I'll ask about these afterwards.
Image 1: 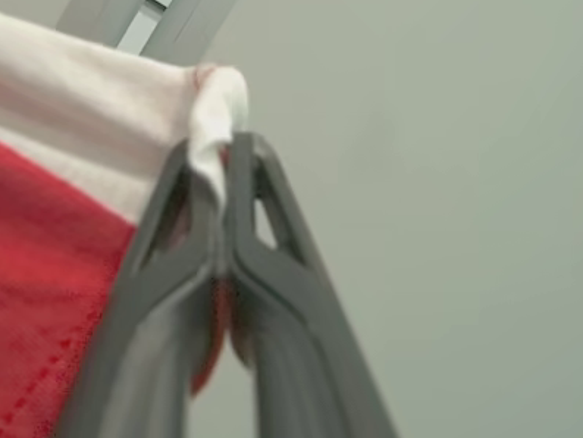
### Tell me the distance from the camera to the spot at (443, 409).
0.516 m

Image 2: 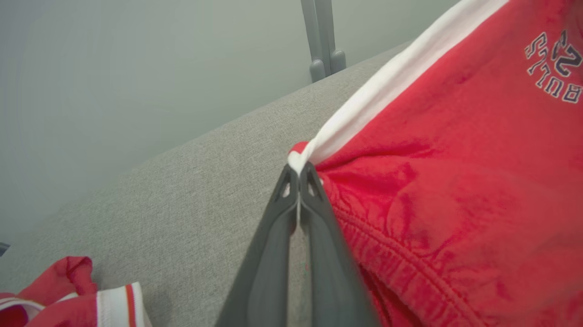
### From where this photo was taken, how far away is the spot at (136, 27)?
0.395 m

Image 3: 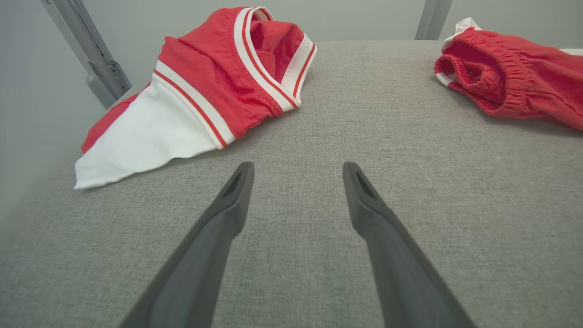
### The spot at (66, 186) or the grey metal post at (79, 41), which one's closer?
The spot at (66, 186)

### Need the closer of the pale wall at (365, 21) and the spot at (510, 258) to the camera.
The spot at (510, 258)

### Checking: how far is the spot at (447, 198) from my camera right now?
0.156 m

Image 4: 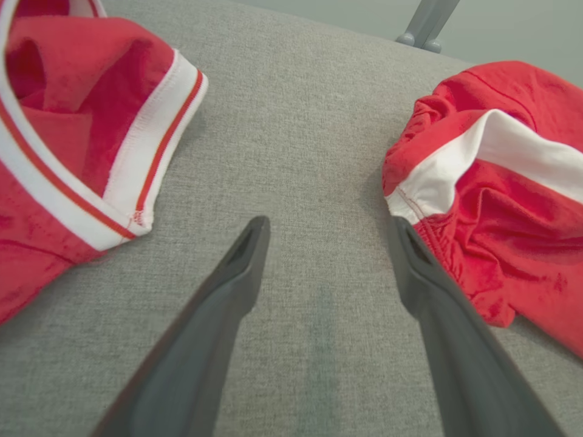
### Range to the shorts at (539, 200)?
0.137 m

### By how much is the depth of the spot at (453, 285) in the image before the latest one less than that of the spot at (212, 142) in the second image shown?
0.146 m

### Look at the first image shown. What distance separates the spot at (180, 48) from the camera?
0.443 m

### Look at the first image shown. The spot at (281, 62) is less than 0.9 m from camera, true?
Yes

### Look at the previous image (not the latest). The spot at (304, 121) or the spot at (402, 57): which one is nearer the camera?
The spot at (304, 121)

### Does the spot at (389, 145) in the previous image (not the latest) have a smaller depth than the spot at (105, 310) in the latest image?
No

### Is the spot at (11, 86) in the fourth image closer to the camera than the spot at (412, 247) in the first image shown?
Yes

